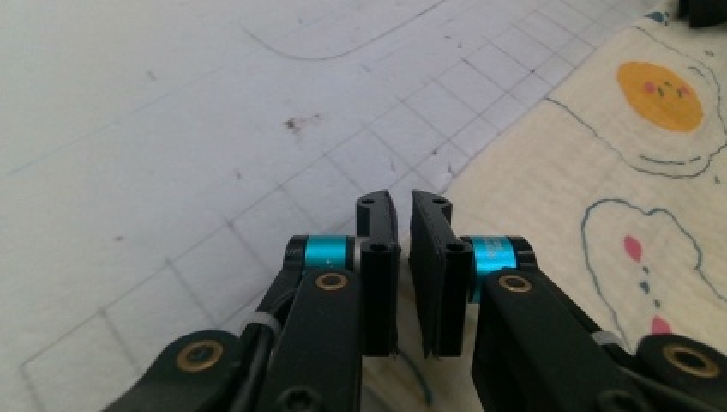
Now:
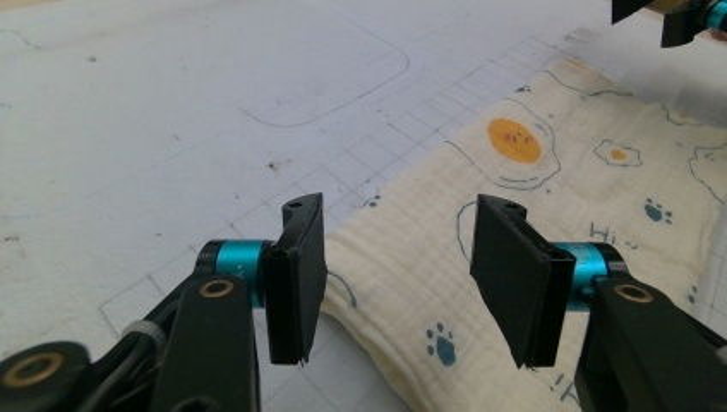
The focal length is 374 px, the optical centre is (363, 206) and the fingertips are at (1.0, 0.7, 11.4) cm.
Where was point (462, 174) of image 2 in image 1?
[580, 153]
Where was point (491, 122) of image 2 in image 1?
[619, 67]
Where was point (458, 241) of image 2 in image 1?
[588, 270]
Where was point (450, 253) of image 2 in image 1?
[577, 292]
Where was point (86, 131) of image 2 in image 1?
[16, 62]
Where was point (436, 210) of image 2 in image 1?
[545, 216]
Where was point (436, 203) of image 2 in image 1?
[544, 204]
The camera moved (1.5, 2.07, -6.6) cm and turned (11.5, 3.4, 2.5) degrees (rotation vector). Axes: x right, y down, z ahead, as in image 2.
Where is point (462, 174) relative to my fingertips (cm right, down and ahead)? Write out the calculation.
In image 1: (580, 153)
Lens distortion: small
With the camera's turn undone = (580, 153) rotated by (-11.5, -3.4, -2.5) degrees = (548, 220)
Parallax in x = 548 - 462 = 86 px
Pixels from centre = 548 - 363 = 185 px
Depth = (focal length * move right - pixels from centre * move ahead) / parallax = (374 * 1.5 - 185 * (-6.6)) / 86 = (561 - (-1221)) / 86 = 1782 / 86 = 20.7 cm
Right of the camera = (x - centre x) * depth / focal length = (462 - 363) * 20.7 / 374 = 5.5 cm
Down from the camera = (y - centre y) * depth / focal length = (174 - 206) * 20.7 / 374 = -1.8 cm
From the fingertips = (right, down, depth) - fingertips = (5.5, -1.8, 20.7) - (1.0, 0.7, 11.4) = (4.5, -2.5, 9.3) cm
Between the fingers? no
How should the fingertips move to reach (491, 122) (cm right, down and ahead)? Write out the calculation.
In image 1: (619, 67)
Lens distortion: small
With the camera's turn undone = (619, 67) rotated by (-11.5, -3.4, -2.5) degrees = (571, 141)
Parallax in x = 571 - 491 = 80 px
Pixels from centre = 571 - 363 = 208 px
Depth = (focal length * move right - pixels from centre * move ahead) / parallax = (374 * 1.5 - 208 * (-6.6)) / 80 = (561 - (-1372.8)) / 80 = 1933.8 / 80 = 24.2 cm
Right of the camera = (x - centre x) * depth / focal length = (491 - 363) * 24.2 / 374 = 8.3 cm
Down from the camera = (y - centre y) * depth / focal length = (122 - 206) * 24.2 / 374 = -5.4 cm
From the fingertips = (right, down, depth) - fingertips = (8.3, -5.4, 24.2) - (1.0, 0.7, 11.4) = (7.3, -6.1, 12.8) cm
Between the fingers? no
